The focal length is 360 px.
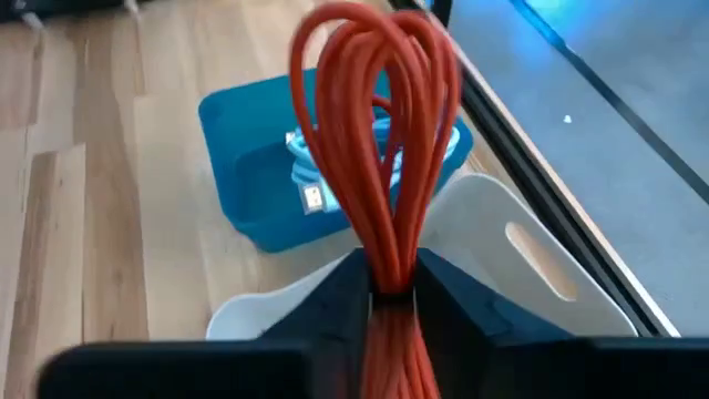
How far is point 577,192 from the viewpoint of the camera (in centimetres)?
135.5

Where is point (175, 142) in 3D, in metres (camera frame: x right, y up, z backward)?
(-0.174, 0.054, -0.334)

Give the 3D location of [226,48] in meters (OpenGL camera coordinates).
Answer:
(-0.153, 0.172, -0.404)

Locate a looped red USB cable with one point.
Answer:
(376, 166)

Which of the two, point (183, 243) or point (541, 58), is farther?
point (541, 58)

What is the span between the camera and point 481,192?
234mm

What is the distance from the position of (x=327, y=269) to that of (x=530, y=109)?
160.3 cm

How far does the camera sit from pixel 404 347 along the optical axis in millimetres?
100

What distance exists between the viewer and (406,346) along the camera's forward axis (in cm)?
10.0

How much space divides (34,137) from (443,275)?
0.41 metres

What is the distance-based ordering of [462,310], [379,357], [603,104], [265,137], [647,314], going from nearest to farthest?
[462,310] → [379,357] → [647,314] → [265,137] → [603,104]

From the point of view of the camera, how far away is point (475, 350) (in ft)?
0.20

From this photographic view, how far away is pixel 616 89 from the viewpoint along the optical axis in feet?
5.40

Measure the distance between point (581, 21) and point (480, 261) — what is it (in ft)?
7.20

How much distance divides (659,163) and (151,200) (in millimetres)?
1794

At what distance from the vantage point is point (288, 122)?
0.32 metres

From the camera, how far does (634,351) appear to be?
0.04 metres

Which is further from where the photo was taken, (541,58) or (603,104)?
(541,58)
